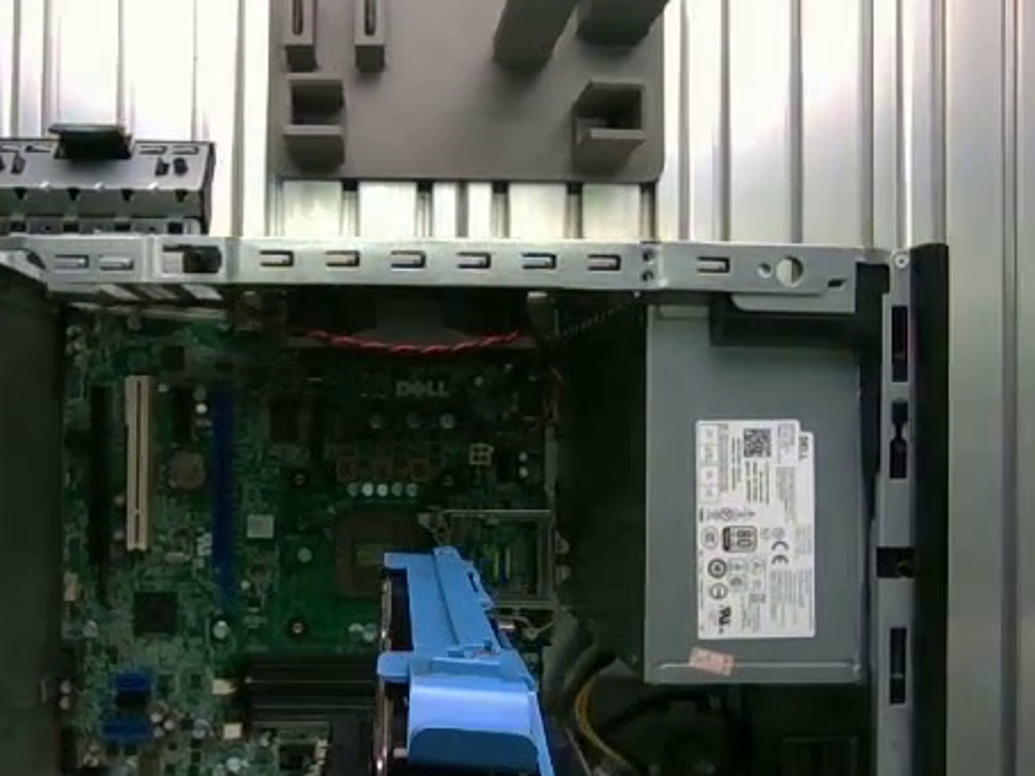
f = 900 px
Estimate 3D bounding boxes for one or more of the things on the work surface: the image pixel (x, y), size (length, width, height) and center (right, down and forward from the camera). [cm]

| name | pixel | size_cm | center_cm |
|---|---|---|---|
| black plastic bracket | [315, 135] | [3.7, 2.7, 4.3] | [-10.0, -13.1, 44.6] |
| black plastic bracket | [608, 126] | [3.4, 3.1, 4.3] | [4.3, -13.0, 47.0] |

